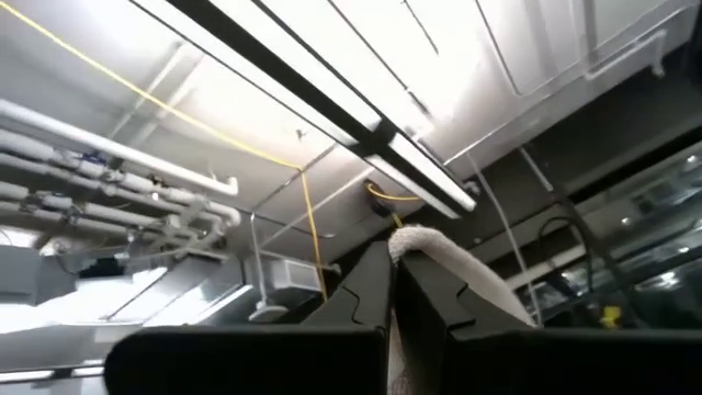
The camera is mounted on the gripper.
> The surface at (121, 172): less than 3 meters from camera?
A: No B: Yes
B
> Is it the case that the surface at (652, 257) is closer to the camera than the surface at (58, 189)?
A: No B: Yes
A
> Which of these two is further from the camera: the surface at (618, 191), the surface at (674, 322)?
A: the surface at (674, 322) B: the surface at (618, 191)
B
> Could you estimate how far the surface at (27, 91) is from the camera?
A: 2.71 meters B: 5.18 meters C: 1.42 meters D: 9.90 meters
C
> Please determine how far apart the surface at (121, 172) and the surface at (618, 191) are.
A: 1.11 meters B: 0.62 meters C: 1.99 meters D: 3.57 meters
D
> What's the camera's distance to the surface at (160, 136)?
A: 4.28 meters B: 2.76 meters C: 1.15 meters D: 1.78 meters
D
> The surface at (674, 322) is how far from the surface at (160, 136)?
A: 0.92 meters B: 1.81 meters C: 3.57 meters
C
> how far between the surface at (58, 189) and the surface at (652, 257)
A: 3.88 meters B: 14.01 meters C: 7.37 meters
A
